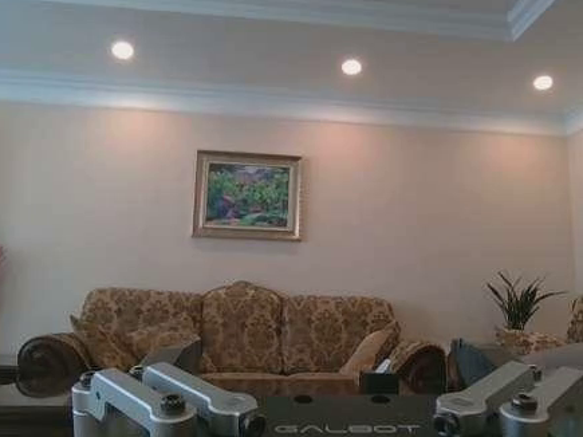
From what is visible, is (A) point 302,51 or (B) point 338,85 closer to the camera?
(A) point 302,51

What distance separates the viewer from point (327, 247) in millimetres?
3697

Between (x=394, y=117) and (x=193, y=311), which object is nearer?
(x=193, y=311)

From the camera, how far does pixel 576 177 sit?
12.802 feet

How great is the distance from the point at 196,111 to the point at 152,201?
72.8 cm

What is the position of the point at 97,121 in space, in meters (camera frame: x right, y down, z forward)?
(-1.362, -0.681, 3.710)

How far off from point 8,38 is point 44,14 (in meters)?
0.455

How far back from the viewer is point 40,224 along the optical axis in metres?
3.526

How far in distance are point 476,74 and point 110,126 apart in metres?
2.547

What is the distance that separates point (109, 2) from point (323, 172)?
1.757m

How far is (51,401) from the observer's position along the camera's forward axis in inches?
62.01

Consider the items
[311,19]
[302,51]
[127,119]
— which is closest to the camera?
[311,19]

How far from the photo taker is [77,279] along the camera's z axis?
3.481m

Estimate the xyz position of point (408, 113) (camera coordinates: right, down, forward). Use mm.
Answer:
(884, -796, 3965)

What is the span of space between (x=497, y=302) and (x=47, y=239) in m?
3.160

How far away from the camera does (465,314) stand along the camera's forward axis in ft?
12.122

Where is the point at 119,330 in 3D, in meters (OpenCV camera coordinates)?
(-1.026, 0.672, 3.141)

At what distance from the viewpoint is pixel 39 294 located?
3437 millimetres

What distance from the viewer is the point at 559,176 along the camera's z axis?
399.3cm

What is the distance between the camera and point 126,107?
3753 mm

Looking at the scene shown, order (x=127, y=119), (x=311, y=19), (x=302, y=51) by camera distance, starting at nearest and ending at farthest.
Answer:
(x=311, y=19) < (x=302, y=51) < (x=127, y=119)

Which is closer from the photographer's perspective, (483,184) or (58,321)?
(58,321)

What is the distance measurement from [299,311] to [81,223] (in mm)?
1591
